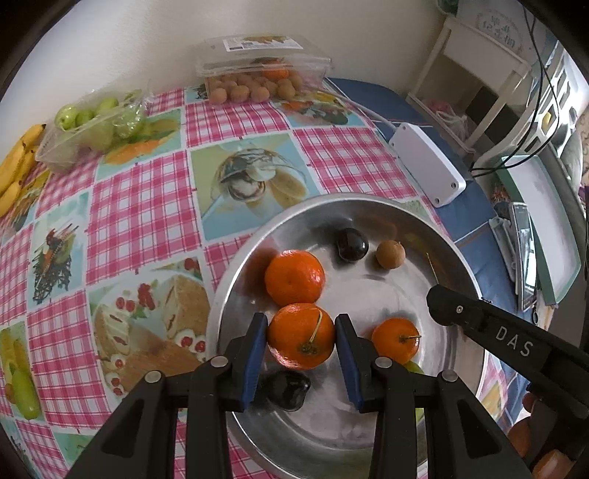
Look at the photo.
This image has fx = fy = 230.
Tell me if the dark cherry at (350,241) is wider than 1 centimeter.
=> yes
Could you check which is nearer to the camera, the tangerine at (301,331) or the mandarin at (395,338)? Answer in a sentence.
=> Pretty sure it's the tangerine.
